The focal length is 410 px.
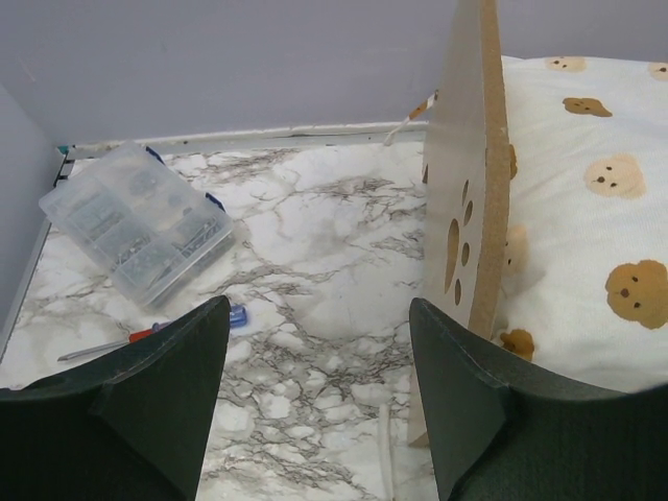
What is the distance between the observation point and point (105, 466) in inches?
2.74

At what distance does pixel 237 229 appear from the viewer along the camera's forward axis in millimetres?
502

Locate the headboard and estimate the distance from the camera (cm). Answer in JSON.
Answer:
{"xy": [467, 188], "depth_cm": 25.7}

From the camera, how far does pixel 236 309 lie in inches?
16.98

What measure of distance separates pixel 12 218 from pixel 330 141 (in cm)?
41.7

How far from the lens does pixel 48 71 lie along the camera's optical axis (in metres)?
0.499

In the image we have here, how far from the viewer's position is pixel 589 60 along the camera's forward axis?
364 millimetres

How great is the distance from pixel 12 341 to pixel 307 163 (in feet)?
1.300

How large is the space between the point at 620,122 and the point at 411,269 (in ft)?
0.785

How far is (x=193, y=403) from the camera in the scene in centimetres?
11.1

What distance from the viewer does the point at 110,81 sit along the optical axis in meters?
0.514

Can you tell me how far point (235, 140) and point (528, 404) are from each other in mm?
580

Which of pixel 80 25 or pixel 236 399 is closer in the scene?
pixel 236 399

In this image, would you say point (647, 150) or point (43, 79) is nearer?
point (647, 150)

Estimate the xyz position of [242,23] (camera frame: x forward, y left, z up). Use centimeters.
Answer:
(45.7, 10.7, 26.1)

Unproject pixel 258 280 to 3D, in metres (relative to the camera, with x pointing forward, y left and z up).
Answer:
(0.465, 0.090, -0.028)

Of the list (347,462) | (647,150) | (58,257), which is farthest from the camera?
(58,257)

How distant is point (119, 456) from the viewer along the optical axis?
2.91 inches
